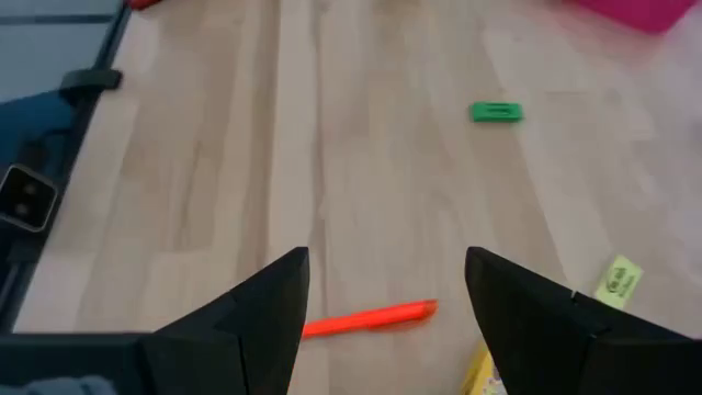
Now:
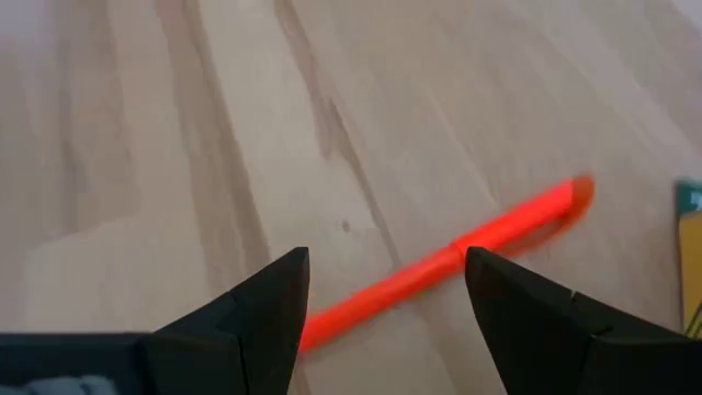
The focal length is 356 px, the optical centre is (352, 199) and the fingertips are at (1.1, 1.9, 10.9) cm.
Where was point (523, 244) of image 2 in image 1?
[393, 327]
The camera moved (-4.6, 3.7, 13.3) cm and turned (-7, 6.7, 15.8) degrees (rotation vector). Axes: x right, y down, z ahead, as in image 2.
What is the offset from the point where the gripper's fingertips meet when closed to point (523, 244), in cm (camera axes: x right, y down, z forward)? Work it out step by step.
Same point in image 1: (393, 327)
Lens distortion: small
Without the rotation = (393, 327) rotated by (7, -6.7, -15.8) degrees = (377, 270)
Disparity in x = 377 - 523 = -146 px
Pixels from centre = 377 - 352 = 25 px
Depth = (focal length × move right - pixels from centre × move ahead) / disparity = (356 × (-4.6) - 25 × 13.3) / (-146) = (-1637.6 - 332.5) / (-146) = -1970.1 / (-146) = 13.5 cm
Right of the camera = (x - centre x) × depth / focal length = (523 - 352) × 13.5 / 356 = 6.5 cm
Down from the camera = (y - centre y) × depth / focal length = (244 - 199) × 13.5 / 356 = 1.7 cm
Offset = (right, down, depth) - fingertips = (6.5, 1.7, 13.5) - (1.1, 1.9, 10.9) = (5.4, -0.2, 2.6) cm
Between the fingers? no
